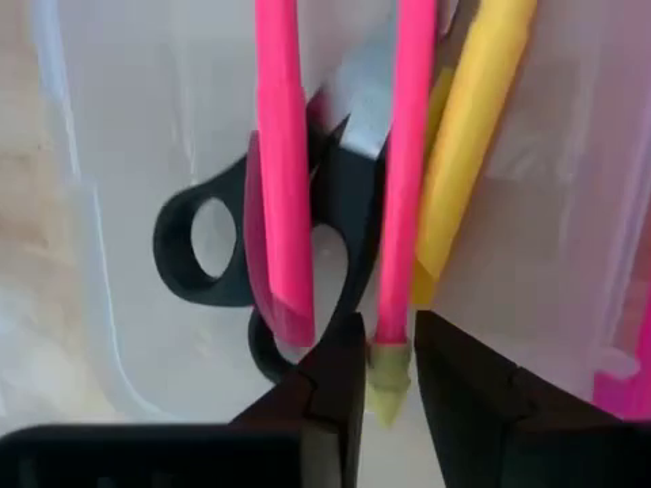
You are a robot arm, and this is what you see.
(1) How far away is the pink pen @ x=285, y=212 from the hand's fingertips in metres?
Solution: 0.039 m
